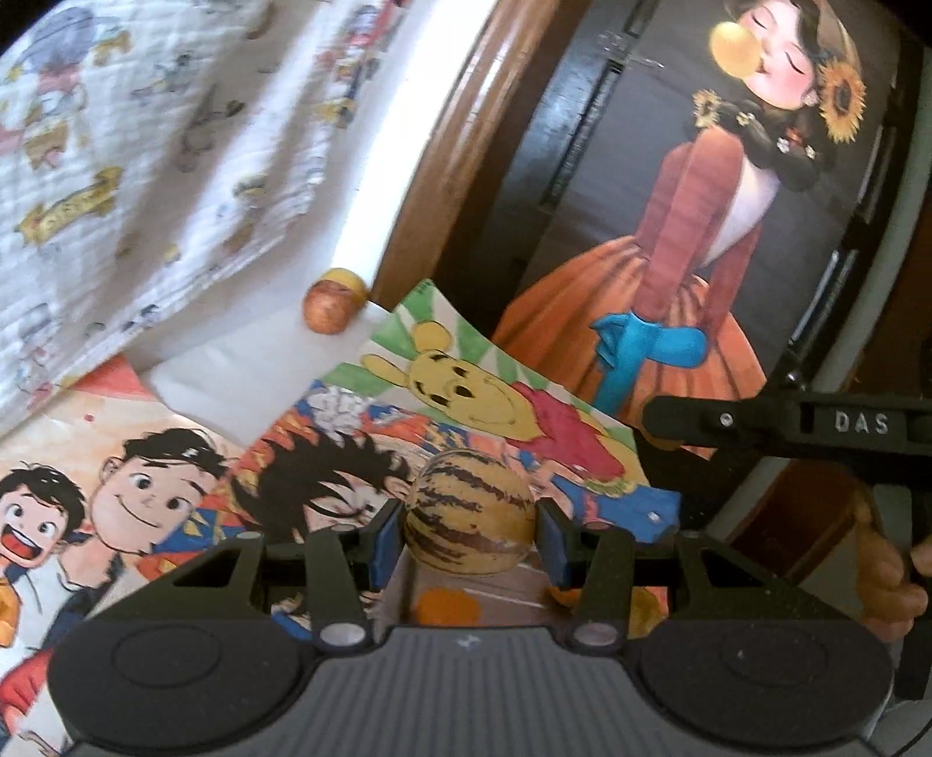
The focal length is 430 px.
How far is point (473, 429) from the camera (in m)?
0.419
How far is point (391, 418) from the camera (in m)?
0.387
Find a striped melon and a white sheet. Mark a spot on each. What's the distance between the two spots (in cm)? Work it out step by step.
Striped melon: pixel (470, 513), depth ≈ 12.6 cm
White sheet: pixel (232, 372), depth ≈ 35.7 cm
Gap across the image ≈ 22.8 cm
Depth gap = 35.7 − 12.6 = 23.1 cm
Total distance = √(gap across the image² + depth gap²) = √(22.8² + 23.1²) = 32.5 cm
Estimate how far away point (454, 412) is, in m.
0.456
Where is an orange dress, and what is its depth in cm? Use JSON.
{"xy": [669, 290], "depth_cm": 74.4}
